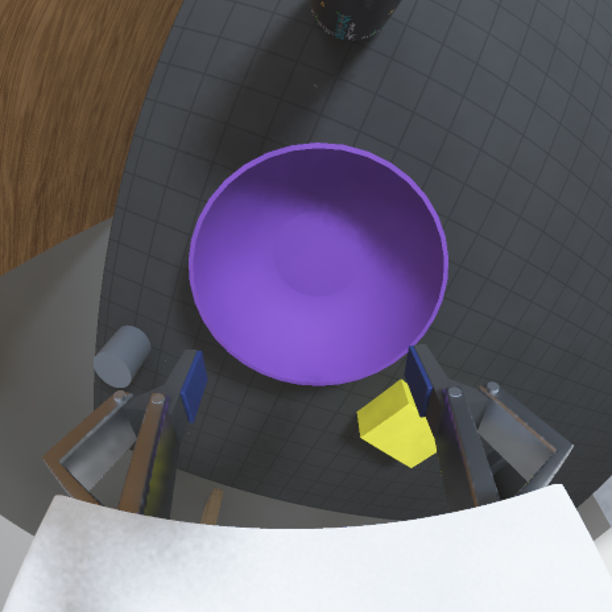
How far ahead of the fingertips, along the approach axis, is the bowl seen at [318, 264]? 12.4 cm.
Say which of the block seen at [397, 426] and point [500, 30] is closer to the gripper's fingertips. The block seen at [397, 426].
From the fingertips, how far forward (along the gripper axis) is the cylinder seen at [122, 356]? 9.2 cm.
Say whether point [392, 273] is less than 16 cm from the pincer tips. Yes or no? Yes.
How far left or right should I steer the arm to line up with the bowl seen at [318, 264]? Right 1.1 cm.
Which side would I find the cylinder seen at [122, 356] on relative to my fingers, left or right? Left.
